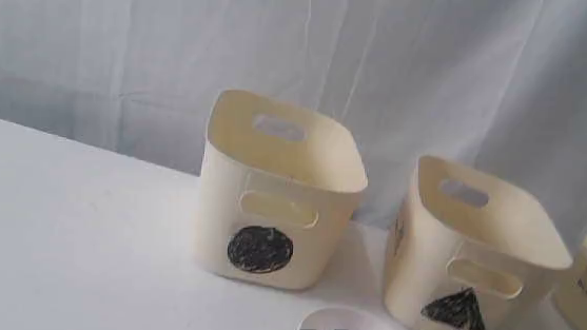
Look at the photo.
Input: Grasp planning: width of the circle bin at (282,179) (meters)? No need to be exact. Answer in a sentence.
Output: The width of the circle bin at (282,179) is 0.16 m.
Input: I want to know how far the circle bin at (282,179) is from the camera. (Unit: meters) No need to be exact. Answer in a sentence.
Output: The circle bin at (282,179) is at a depth of 0.50 m.
